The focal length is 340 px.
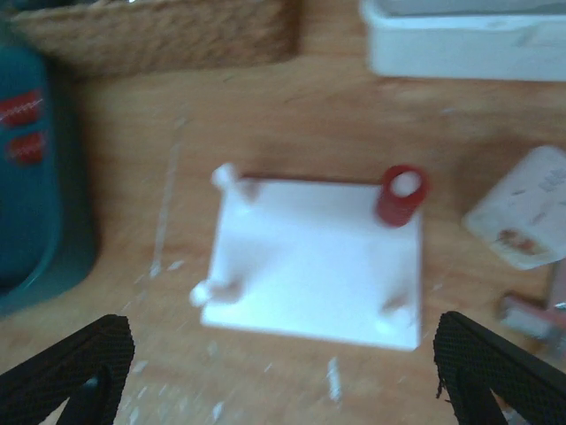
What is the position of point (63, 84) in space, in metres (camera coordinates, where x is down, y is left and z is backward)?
(-0.132, 0.227, -0.355)

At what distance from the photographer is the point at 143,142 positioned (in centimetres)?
34.5

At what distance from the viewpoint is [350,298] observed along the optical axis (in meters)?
0.253

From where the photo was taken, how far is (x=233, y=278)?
27.2 cm

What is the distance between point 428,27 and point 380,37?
3.6 centimetres

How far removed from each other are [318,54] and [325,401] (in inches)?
12.22

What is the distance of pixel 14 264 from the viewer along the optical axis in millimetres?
322

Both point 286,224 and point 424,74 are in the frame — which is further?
point 424,74

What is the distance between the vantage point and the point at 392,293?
24.9cm

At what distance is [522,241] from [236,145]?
239 millimetres

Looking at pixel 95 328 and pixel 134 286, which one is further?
pixel 134 286

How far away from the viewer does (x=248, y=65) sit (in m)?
0.353

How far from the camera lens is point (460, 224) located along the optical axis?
0.271 metres

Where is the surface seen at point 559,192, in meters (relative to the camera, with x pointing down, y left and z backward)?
(-0.011, -0.174, -0.212)

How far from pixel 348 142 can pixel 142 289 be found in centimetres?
22.2

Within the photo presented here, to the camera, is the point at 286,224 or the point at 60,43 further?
the point at 60,43

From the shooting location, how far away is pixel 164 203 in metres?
0.320

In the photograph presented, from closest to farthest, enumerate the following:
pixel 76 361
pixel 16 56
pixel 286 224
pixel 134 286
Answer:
1. pixel 76 361
2. pixel 286 224
3. pixel 134 286
4. pixel 16 56

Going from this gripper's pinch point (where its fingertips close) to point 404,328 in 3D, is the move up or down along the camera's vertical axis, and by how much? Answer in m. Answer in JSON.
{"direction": "down", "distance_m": 0.049}

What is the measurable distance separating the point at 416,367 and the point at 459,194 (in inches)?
5.46

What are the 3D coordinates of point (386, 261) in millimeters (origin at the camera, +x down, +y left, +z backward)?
(38, -79, -257)

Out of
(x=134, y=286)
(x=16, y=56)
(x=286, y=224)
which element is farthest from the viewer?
(x=16, y=56)

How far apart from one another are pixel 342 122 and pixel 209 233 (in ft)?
0.516

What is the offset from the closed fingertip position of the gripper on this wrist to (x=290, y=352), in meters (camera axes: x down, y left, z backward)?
(0.075, -0.007, -0.166)

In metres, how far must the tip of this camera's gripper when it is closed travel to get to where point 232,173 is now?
0.158

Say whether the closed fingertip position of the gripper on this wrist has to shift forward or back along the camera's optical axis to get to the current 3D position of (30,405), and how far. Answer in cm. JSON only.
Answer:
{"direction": "back", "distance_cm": 3.5}

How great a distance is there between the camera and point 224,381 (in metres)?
0.263
